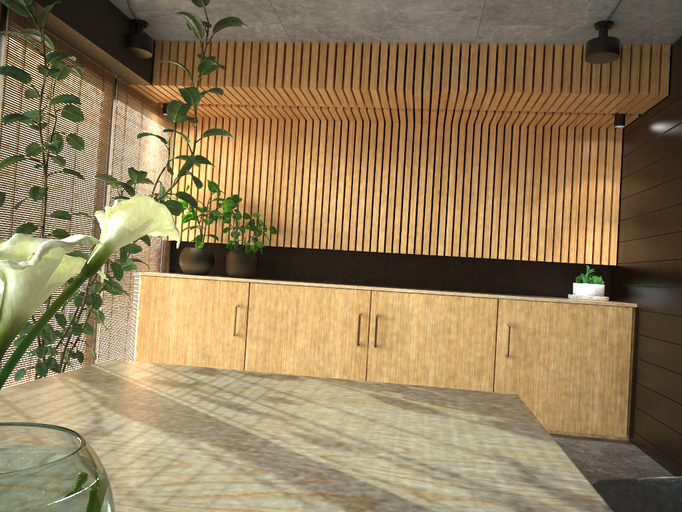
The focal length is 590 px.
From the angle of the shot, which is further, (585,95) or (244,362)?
(244,362)

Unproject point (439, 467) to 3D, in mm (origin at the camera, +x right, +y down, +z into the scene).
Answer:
(242, 521, 1454)

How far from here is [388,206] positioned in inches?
253

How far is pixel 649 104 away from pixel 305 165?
3425 mm

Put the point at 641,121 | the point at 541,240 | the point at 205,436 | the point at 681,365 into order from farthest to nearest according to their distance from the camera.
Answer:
the point at 541,240, the point at 641,121, the point at 681,365, the point at 205,436

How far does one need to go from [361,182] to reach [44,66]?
3.67 meters

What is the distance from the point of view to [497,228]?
247 inches

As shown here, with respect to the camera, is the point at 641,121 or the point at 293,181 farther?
the point at 293,181

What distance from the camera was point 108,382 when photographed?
2217 millimetres

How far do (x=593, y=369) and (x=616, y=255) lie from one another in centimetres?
131

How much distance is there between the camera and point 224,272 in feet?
22.5

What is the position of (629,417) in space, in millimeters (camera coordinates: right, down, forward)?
(2676, 1494, 5487)

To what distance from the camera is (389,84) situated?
5.33 metres

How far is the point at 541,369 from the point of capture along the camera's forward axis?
558 centimetres

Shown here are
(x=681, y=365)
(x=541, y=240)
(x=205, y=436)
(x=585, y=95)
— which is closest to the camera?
(x=205, y=436)

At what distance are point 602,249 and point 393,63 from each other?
2.90 m

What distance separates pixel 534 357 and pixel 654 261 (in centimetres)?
135

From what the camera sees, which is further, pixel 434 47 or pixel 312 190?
pixel 312 190

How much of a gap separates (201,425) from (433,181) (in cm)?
524

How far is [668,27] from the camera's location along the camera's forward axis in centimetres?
470

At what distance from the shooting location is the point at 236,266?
6.13 m

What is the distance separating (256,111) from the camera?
635 cm

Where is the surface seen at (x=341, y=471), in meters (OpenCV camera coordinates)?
(0.00, 0.50, 1.39)
